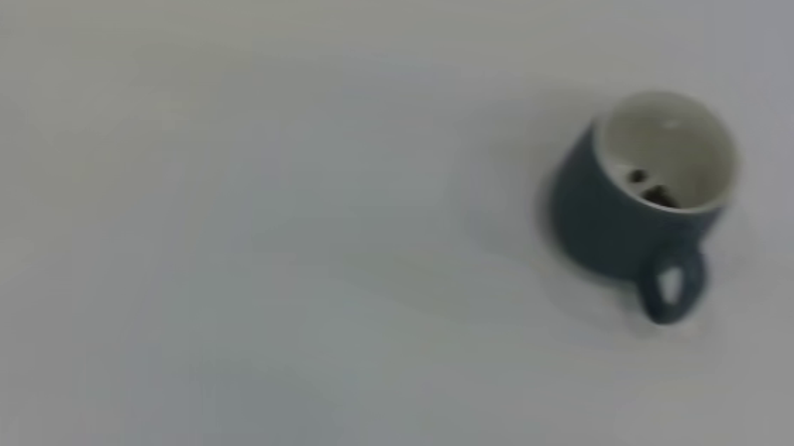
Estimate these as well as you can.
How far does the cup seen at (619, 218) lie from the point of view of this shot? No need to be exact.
around 47 cm

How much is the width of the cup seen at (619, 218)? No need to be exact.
around 8 cm

